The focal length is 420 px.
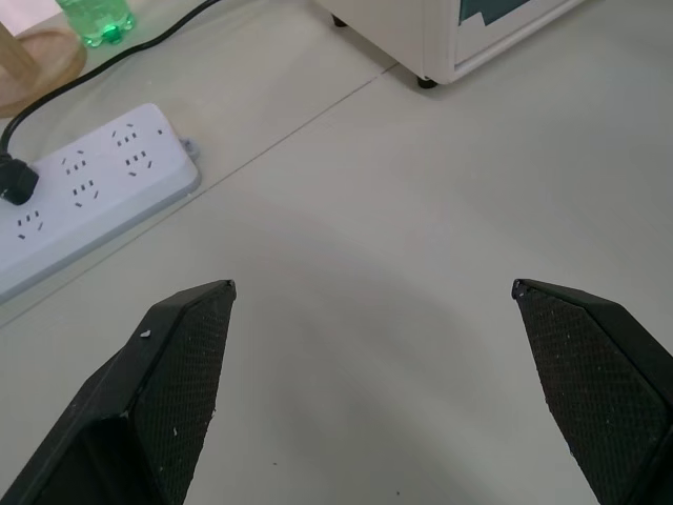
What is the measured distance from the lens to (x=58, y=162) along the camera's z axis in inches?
12.36

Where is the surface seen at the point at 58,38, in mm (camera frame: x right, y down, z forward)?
(-301, -234, 441)

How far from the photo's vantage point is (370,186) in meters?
0.27

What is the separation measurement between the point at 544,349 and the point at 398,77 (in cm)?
28.1

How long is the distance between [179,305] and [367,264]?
169 millimetres

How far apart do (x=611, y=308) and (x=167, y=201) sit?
11.31 inches

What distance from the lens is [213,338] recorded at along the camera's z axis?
0.290 ft

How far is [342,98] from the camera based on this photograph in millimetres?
322

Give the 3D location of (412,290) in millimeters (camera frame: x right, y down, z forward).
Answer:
(41, 20, 223)

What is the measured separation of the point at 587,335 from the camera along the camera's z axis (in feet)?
0.24

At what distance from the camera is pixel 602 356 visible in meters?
0.07

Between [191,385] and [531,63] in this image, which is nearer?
[191,385]

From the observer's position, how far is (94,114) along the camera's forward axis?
1.228 ft

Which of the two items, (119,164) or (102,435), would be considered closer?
(102,435)

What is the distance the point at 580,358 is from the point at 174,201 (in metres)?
0.28

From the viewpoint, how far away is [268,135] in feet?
1.04

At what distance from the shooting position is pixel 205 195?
299 mm

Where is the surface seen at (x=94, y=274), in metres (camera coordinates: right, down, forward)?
(-0.166, 0.013, 0.280)

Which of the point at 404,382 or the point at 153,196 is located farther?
the point at 153,196

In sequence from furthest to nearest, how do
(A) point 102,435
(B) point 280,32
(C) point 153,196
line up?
(B) point 280,32 → (C) point 153,196 → (A) point 102,435

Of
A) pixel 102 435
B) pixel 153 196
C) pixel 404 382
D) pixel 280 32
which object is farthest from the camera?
pixel 280 32

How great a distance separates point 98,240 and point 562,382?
0.30 m

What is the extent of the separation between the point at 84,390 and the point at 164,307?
0.76 inches
